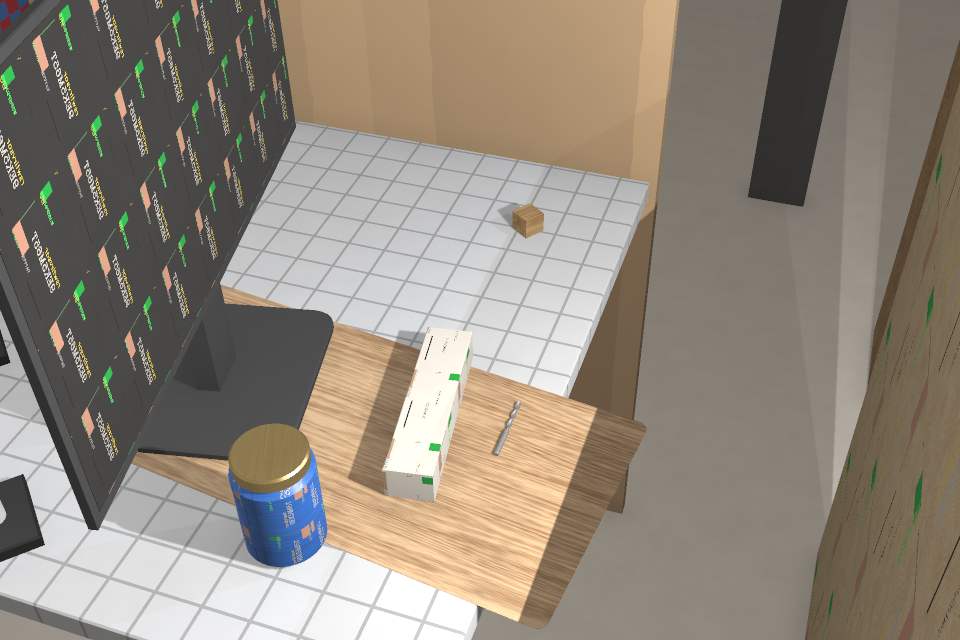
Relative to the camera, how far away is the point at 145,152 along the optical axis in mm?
875

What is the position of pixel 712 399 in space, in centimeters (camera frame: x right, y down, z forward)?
(43.1, 14.7, 203.8)

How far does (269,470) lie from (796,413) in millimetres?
1339

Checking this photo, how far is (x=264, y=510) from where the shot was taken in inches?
35.79

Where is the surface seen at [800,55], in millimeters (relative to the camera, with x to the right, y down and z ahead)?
(660, -545, 2264)

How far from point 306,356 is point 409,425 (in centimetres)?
17.5

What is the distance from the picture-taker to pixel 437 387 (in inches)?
42.48

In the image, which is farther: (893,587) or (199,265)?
(199,265)

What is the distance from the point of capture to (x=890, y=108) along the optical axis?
2.807 metres

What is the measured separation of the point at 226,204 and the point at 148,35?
23.2cm

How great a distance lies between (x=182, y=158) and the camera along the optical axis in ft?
3.118

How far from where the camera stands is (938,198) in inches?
46.33

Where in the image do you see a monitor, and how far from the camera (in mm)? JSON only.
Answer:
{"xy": [145, 229], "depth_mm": 886}

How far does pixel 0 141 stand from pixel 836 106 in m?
2.505

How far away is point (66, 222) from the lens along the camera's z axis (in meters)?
0.756

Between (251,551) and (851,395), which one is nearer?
(251,551)

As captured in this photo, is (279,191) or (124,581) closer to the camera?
(124,581)

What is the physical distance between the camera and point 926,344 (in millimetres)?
1025
